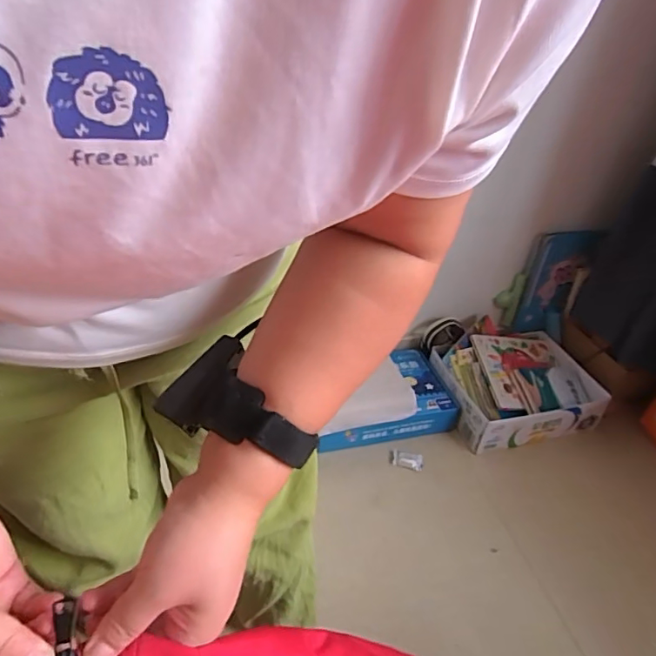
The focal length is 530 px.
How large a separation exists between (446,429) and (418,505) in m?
0.229

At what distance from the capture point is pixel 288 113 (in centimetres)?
17.5

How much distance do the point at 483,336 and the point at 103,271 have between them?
124.4cm

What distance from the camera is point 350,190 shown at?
0.219 m

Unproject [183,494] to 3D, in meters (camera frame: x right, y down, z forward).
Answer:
(-0.084, 0.097, 0.308)

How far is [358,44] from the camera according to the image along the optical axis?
0.163 metres

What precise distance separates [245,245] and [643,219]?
3.972 ft

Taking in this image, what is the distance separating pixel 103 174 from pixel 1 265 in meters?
0.067

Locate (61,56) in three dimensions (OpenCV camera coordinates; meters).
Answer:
(-0.070, -0.072, 0.140)

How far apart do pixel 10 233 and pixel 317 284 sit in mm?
164

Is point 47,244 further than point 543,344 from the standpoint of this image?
No

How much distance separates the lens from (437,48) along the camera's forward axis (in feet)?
0.546

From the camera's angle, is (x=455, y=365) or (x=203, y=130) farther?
(x=455, y=365)

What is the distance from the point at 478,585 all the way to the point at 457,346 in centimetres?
56.4

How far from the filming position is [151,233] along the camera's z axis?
201 mm

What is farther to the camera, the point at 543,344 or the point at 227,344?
the point at 543,344

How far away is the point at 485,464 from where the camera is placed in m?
1.212

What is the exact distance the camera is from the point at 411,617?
0.927 m

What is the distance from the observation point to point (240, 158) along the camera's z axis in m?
0.185

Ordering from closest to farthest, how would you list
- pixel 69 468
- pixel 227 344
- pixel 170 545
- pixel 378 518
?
pixel 170 545 < pixel 227 344 < pixel 69 468 < pixel 378 518

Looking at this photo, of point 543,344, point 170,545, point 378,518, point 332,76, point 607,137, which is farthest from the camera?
point 543,344

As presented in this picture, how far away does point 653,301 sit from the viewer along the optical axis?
1179 millimetres

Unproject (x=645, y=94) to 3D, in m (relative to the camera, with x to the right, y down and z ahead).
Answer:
(0.648, -0.476, 1.076)
